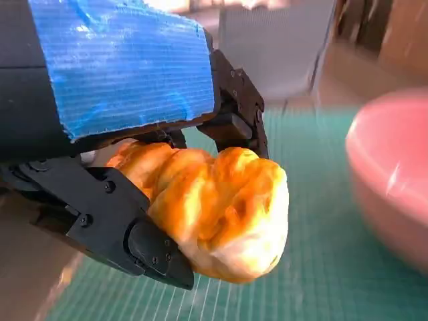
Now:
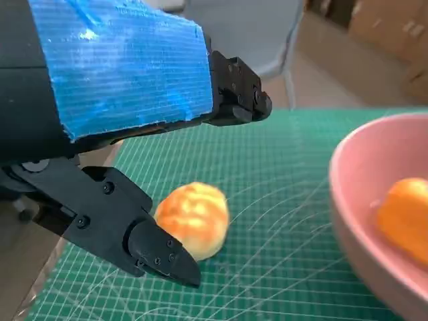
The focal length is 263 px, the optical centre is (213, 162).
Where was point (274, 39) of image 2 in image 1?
[302, 59]
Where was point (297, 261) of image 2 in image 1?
[323, 232]
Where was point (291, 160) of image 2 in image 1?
[317, 151]
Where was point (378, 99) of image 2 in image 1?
hidden
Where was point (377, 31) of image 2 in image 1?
[410, 54]
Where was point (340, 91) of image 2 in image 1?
hidden
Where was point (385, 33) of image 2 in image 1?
[418, 56]
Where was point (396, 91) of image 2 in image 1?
out of view
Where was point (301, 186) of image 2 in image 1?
[327, 172]
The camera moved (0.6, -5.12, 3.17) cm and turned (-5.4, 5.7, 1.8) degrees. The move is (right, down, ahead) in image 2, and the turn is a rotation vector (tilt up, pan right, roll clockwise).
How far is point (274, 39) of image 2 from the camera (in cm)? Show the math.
In image 1: (302, 59)
Lens distortion: small
With the camera's turn undone = (302, 59) rotated by (5.4, -5.7, -1.8) degrees = (273, 30)
Shift in y = 30 - 39 = -9 px, too small to triangulate
Depth ≈ 99.3 cm
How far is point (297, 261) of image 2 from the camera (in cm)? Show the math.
In image 1: (323, 232)
Lens distortion: small
With the camera's turn undone = (323, 232) rotated by (5.4, -5.7, -1.8) degrees = (293, 201)
Shift in y = 201 - 261 = -60 px
Pixels from centre = 201 - 162 = 39 px
Depth = (focal length × move down - pixels from centre × move ahead) / shift = (263 × (-5.12) - 39 × 3.17) / (-60) = (-1346.56 - 123.63) / (-60) = -1470.19 / (-60) = 24.5 cm
